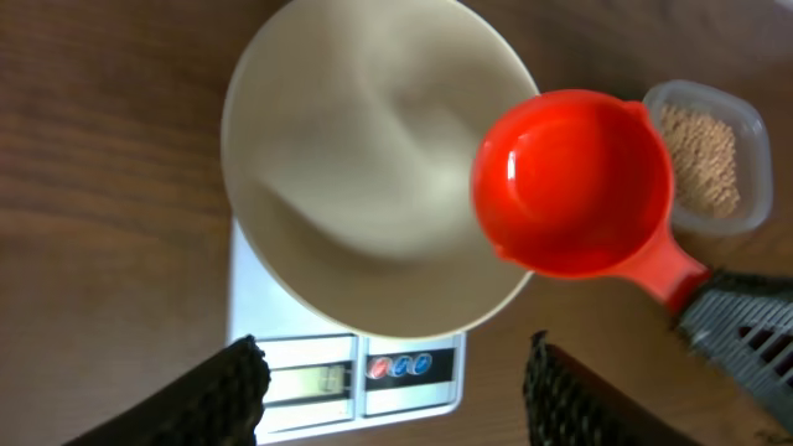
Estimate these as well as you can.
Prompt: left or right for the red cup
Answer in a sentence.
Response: For the red cup, it's right.

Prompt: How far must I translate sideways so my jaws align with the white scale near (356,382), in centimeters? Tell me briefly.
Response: About 2.7 cm left, I think.

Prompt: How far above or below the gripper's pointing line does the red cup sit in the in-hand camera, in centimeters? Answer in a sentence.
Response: Move 2.4 cm up.

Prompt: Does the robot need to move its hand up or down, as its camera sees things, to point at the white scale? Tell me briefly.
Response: Down, as the camera sees it.

